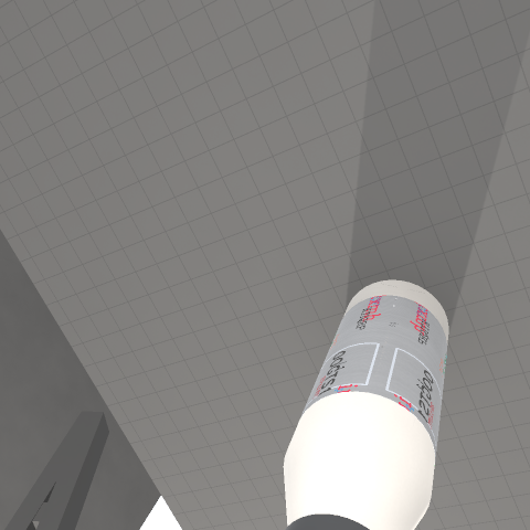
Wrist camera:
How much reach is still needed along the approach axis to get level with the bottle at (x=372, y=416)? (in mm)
46 millimeters ahead.

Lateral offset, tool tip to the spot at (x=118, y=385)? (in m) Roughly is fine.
From here, 0.11 meters to the left.

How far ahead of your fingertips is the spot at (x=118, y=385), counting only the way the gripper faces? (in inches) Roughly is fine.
The spot at (x=118, y=385): 6 inches.

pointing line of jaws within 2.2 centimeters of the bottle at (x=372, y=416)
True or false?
False

